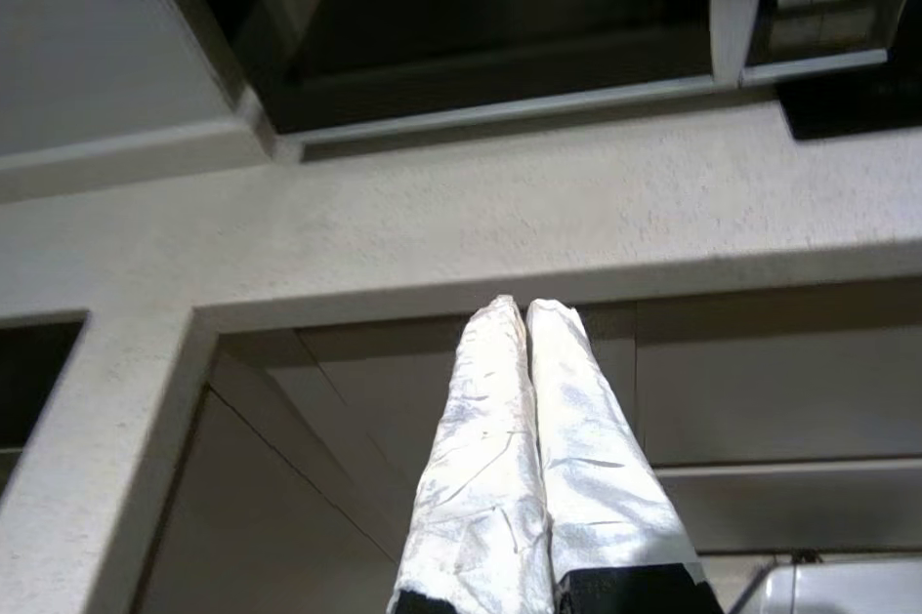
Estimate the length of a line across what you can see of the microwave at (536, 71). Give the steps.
True size ≈ 44.0 cm
Edge pixels: (243, 71), (828, 71)
Size in pixels = 828 - 243 = 585 px
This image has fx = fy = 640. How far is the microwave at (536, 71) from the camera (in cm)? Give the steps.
Depth = focal length · true size / size in pixels = 640 · 44.0 / 585 = 48.1 cm
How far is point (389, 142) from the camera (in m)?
0.57
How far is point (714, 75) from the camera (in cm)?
46.0
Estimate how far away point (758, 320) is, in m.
0.49
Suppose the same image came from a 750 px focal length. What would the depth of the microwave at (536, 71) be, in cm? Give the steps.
Depth = focal length · true size / size in pixels = 750 · 44.0 / 585 = 56.4 cm
